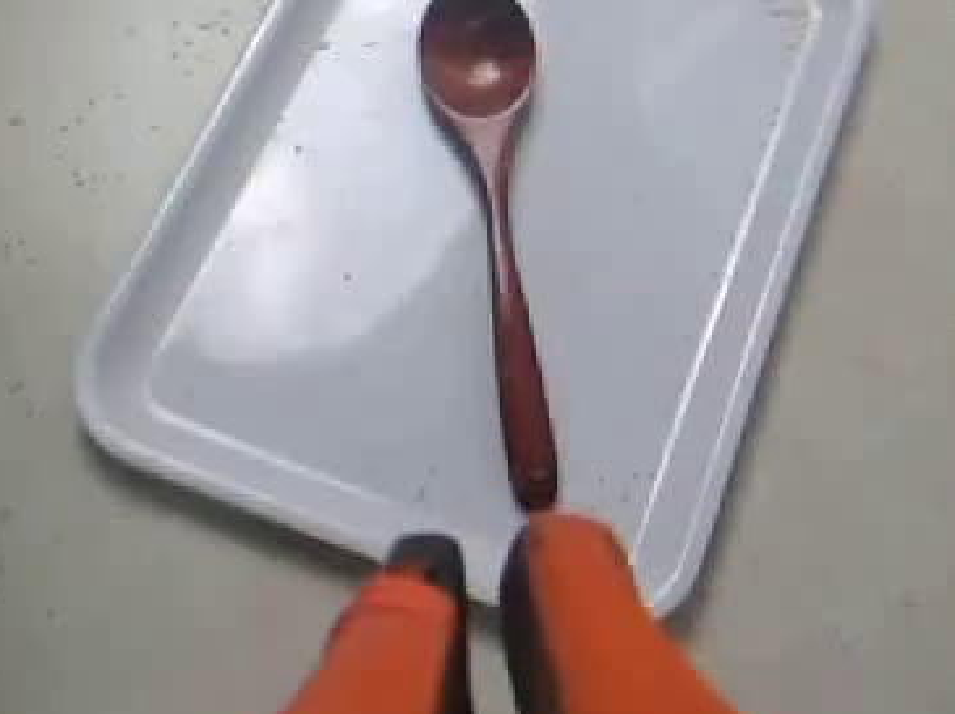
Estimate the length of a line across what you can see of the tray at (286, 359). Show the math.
Physical span ~ 20.0 cm
Edges: (204, 128), (778, 310)
Span in pixels = sqrt((778 - 204)**2 + (310 - 128)**2) = 602 px
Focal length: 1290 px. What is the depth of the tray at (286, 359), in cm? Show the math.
Depth = focal length * physical span / span in pixels = 1290 * 20.0 / 602 = 42.9 cm
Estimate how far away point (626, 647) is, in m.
0.095
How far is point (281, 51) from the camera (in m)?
0.457
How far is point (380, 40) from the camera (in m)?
0.464
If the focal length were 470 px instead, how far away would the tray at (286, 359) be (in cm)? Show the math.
Depth = focal length * physical span / span in pixels = 470 * 20.0 / 602 = 15.6 cm
